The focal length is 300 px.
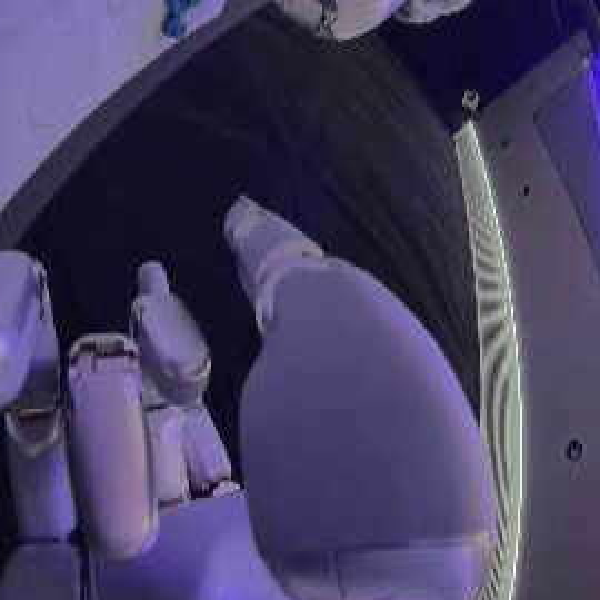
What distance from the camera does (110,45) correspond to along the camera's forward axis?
0.175 meters

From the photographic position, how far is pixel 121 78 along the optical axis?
0.224 meters

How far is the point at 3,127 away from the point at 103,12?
95mm

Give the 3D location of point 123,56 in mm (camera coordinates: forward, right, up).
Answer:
(204, -149, 181)

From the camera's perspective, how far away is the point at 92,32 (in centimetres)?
14.5

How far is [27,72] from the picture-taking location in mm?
107

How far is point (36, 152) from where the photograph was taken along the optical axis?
15.6cm

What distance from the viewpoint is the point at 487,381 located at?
1.913 m

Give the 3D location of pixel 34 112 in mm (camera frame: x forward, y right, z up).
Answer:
(132, -170, 106)

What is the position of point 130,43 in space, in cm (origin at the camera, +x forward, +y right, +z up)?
(20.1, -14.1, 18.9)

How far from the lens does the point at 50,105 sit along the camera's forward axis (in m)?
0.145

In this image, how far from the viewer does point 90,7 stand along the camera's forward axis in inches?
4.99

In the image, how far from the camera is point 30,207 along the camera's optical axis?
19.9 cm
